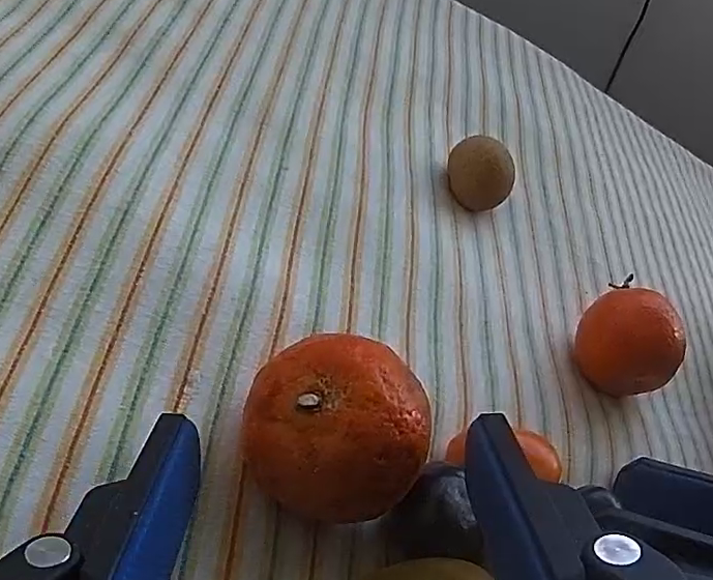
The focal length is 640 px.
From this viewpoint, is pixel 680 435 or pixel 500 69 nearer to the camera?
pixel 680 435

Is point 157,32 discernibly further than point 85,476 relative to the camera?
Yes

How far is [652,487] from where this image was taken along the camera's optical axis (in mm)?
161

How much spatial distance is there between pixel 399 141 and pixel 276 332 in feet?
0.343

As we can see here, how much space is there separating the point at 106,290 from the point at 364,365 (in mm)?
62

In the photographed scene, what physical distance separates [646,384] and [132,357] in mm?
152

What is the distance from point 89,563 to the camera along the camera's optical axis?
0.076 meters

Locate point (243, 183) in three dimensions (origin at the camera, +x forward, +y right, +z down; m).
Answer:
(0.176, -0.032, -0.030)

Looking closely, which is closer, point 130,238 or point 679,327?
point 130,238

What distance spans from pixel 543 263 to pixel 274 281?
0.111 metres

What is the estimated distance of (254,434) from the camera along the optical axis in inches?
4.56

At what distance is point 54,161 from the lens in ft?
0.484

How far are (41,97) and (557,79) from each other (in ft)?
0.877

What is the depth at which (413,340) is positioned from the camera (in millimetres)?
170

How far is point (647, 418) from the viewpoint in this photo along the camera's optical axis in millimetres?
198

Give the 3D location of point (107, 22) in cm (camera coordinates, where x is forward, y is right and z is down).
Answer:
(19.0, -8.5, -9.1)

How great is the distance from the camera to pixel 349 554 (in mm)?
126

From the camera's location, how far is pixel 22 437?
0.354 ft

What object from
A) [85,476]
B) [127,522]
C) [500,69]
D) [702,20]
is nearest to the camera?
[127,522]

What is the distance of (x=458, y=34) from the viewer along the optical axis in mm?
304

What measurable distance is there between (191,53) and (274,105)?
0.034 meters

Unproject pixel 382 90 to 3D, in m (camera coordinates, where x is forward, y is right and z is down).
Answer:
(0.240, 0.010, -0.078)

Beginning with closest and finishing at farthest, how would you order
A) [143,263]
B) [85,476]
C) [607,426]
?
[85,476]
[143,263]
[607,426]
